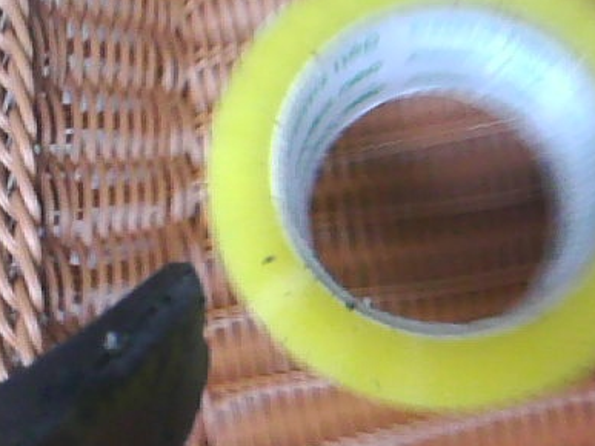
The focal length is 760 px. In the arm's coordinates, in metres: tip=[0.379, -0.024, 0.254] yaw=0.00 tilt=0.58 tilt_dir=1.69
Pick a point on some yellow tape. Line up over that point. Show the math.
Yellow tape: at (443, 174)
Spot straight below the gripper: (415, 334)
Error right in the picture ≈ 0.007 m
Error up in the picture ≈ 0.049 m
Picture right, in the arm's axes = (cos(yaw), sin(yaw)) = (cos(0.00), sin(0.00)) = (1.000, 0.000)
Picture up, in the arm's axes = (-sin(yaw), cos(yaw)) = (0.000, 1.000)
Move = error right × picture right + error up × picture up = 0.007 × (1.000, 0.000) + 0.049 × (0.000, 1.000) = (0.007, 0.049) m
Target = tip + move = (0.379, -0.024) + (0.007, 0.049) = (0.386, 0.025) m
Length of the move = √(0.007² + 0.049²) = 0.049 m
Lined up before moving (within 0.02 m)? 0.049 ≥ 0.02, so no
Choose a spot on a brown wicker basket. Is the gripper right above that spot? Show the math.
Brown wicker basket: at (82, 74)
Spot straight below the gripper: (415, 334)
Error right in the picture ≈ -0.100 m
Error up in the picture ≈ 0.070 m
Picture right, in the arm's axes = (cos(yaw), sin(yaw)) = (cos(0.00), sin(0.00)) = (1.000, 0.000)
Picture up, in the arm's axes = (-sin(yaw), cos(yaw)) = (0.000, 1.000)
Move = error right × picture right + error up × picture up = -0.100 × (1.000, 0.000) + 0.070 × (0.000, 1.000) = (-0.100, 0.070) m
Target = tip + move = (0.379, -0.024) + (-0.100, 0.070) = (0.279, 0.046) m
Length of the move = √((-0.100)² + 0.070²) = 0.122 m
Lined up (within 0.02 m)? 0.122 ≥ 0.02, so no
